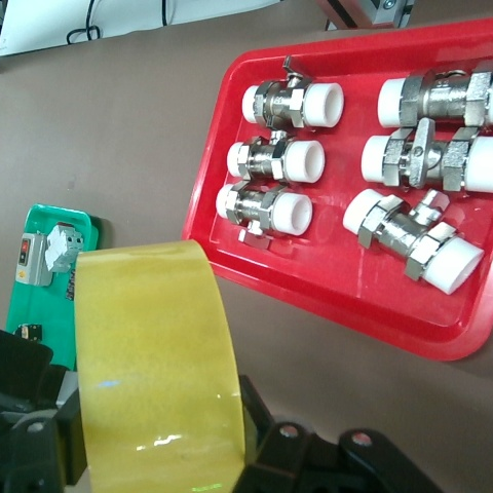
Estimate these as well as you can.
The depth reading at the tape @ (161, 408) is 13 cm.
